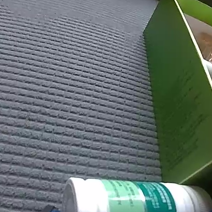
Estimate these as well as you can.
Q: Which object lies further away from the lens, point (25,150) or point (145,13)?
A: Point (145,13).
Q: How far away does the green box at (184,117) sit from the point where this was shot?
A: 139 mm.
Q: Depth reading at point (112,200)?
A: 88 mm.
